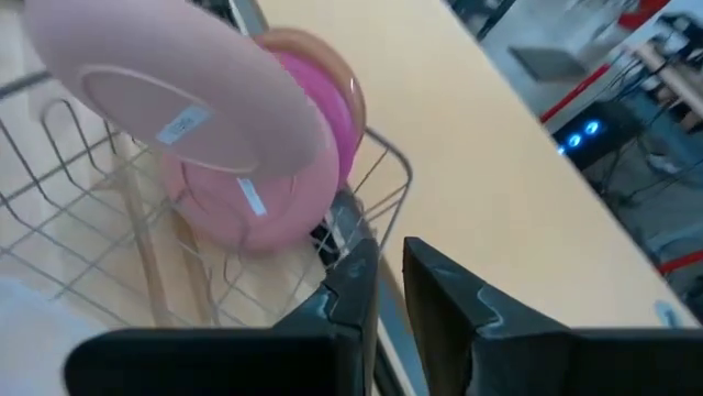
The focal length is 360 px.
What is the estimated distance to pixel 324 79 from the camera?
0.396m

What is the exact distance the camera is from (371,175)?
0.608 meters

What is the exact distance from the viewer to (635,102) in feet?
7.761

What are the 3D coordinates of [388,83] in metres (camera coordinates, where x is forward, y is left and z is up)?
(0.818, -0.089, 0.257)

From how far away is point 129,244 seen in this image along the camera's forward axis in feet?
1.240

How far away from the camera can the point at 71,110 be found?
1.401ft

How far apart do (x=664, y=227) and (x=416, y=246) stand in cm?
308.1

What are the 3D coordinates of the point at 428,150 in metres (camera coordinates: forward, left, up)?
(0.737, -0.164, 0.093)

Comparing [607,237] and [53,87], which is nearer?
[53,87]

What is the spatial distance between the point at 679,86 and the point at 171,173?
283.3 cm

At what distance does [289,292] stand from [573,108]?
9.394 feet

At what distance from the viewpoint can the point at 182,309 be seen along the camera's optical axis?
14.43 inches

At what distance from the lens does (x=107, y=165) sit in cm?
41.5

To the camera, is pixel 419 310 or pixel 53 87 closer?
pixel 419 310

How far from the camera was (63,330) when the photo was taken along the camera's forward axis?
315mm

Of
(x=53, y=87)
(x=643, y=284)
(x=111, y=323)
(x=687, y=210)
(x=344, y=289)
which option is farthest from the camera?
(x=687, y=210)

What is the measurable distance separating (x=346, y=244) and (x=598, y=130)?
227.0 cm

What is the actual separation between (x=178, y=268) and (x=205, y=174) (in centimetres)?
11.3

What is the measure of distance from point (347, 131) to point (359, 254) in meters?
0.314

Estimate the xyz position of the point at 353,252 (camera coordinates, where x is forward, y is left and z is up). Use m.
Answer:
(0.094, -0.001, -0.015)

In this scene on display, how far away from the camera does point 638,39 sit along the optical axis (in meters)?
2.310

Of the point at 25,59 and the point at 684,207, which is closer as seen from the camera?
the point at 25,59

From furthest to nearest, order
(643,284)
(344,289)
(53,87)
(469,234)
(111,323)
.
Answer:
(643,284) → (469,234) → (53,87) → (111,323) → (344,289)
